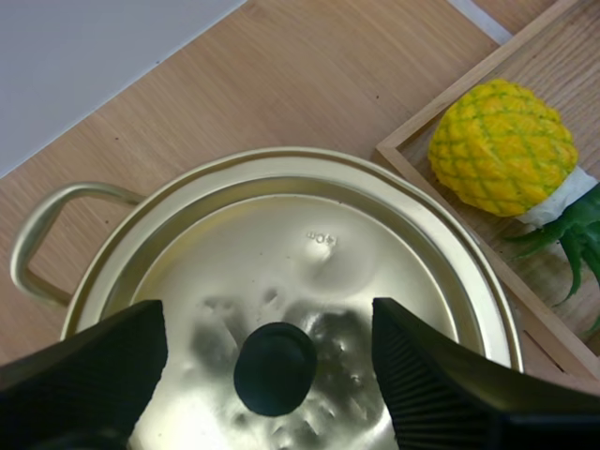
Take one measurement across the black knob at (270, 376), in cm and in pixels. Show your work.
Physical size ≈ 2.9 cm
Edges: (254, 410), (295, 327)
Size in the image = √((295 − 254)² + (410 − 327)²) = 93 px
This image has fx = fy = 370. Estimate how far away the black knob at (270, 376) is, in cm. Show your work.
Distance = focal length × physical size ÷ size in the image = 370 × 2.9 ÷ 93 = 11.5 cm
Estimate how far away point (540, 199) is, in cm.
16.5
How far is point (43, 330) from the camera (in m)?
0.213
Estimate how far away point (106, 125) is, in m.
0.242
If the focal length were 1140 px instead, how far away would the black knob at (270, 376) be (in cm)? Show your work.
Distance = focal length × physical size ÷ size in the image = 1140 × 2.9 ÷ 93 = 35.5 cm
